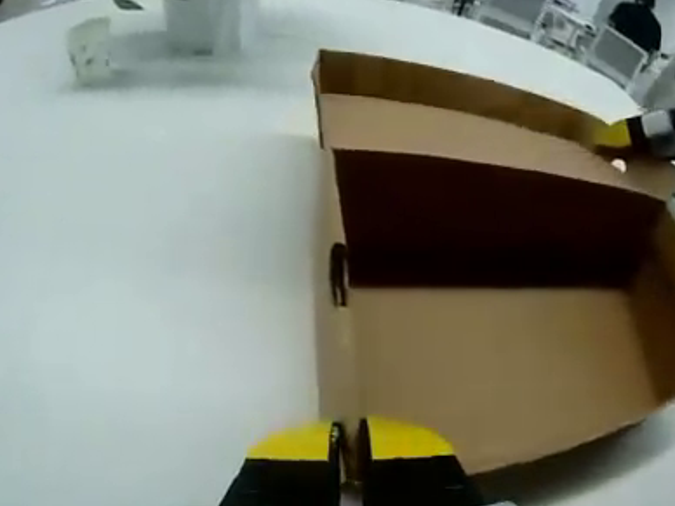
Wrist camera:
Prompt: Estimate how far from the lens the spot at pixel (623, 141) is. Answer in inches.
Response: 11 inches.

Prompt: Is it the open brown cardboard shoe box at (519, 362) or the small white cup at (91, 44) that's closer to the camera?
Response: The open brown cardboard shoe box.

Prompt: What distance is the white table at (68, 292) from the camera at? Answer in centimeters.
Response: 21 centimeters.

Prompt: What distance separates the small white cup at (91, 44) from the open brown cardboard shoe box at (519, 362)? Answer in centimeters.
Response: 57 centimeters.

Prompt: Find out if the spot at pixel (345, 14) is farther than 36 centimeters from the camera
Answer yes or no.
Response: Yes.

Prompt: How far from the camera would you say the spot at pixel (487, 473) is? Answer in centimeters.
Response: 17 centimeters.

